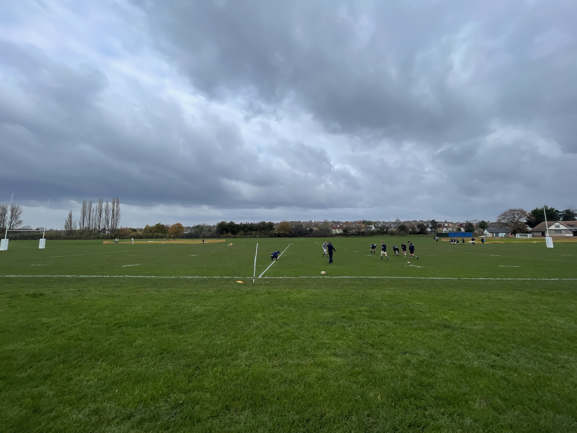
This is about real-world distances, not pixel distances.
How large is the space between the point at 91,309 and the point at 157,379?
4.63 metres

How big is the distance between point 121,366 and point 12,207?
297ft

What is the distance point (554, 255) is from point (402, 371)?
30.9 metres

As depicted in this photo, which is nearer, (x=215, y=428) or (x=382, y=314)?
(x=215, y=428)

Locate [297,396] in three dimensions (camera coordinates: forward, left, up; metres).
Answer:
(3.23, -0.10, -2.17)

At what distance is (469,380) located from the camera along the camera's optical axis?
3.57 metres

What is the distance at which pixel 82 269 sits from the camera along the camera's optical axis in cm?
1677

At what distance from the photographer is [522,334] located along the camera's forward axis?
5129 mm

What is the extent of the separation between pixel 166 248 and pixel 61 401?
4592cm

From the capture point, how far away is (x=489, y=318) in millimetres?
6129

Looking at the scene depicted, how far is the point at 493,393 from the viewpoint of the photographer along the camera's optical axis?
331 centimetres

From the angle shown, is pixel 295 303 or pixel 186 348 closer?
pixel 186 348

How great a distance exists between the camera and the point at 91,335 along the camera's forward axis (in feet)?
16.9

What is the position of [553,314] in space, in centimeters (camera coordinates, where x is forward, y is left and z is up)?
(647, -641, -236)

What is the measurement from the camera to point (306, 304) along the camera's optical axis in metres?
7.42

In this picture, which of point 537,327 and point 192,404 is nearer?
point 192,404

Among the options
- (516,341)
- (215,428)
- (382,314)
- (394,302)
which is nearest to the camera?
(215,428)

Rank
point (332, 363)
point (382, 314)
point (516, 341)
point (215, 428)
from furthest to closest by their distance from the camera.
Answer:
point (382, 314) → point (516, 341) → point (332, 363) → point (215, 428)

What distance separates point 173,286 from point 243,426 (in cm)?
911

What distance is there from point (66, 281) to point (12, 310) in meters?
5.74

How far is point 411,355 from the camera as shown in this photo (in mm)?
4312

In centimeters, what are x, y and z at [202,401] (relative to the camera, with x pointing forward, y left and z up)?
(315, 101, -217)

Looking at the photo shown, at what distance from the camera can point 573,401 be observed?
315 centimetres
